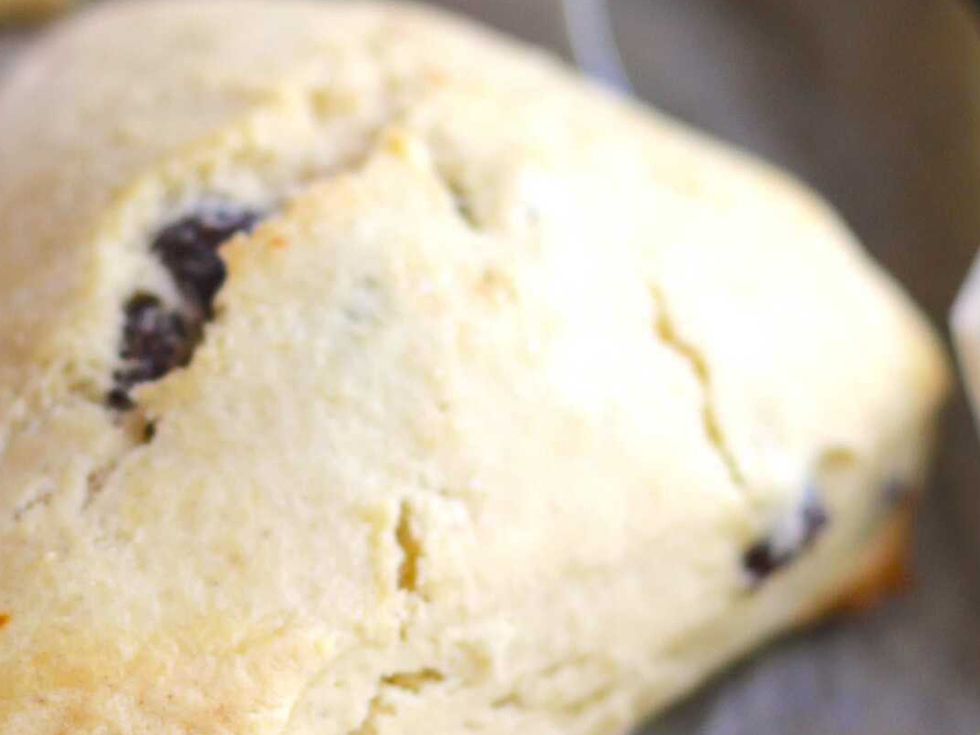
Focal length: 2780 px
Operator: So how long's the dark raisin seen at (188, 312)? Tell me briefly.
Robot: 0.016m or so.
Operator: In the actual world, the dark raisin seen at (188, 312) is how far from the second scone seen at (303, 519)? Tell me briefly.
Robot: Around 0.019m.
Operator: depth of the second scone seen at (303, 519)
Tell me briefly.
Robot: The camera is 0.188m from the second scone seen at (303, 519).
